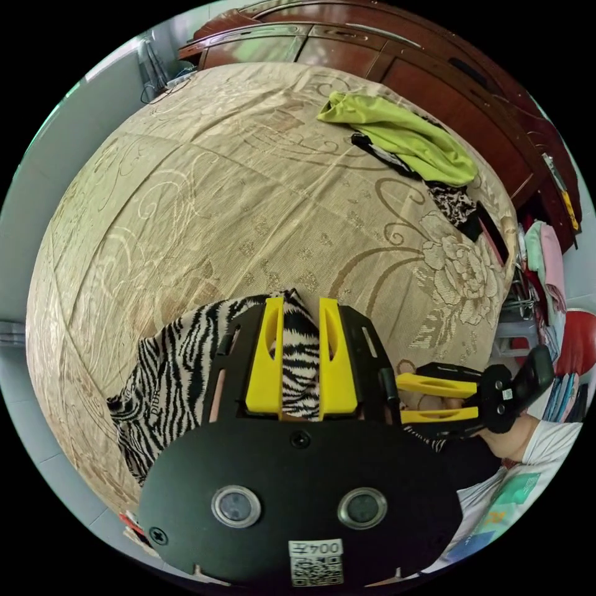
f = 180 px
Measure the spot at pixel (248, 274) to the spot at pixel (437, 335), straight line.
a) 42.8 inches b) 24.0 inches c) 7.5 inches d) 13.4 inches

d

Guess how far the spot at pixel (248, 274) is from the lens.
a) 5.5 inches b) 9.8 inches c) 17.3 inches

b

How far off is the spot at pixel (392, 213) from whoever took this picture?
a) 11.1 inches b) 7.5 inches

a

What's the distance to the spot at pixel (212, 340) from the camera position?
a) 9.0 inches b) 6.1 inches

a

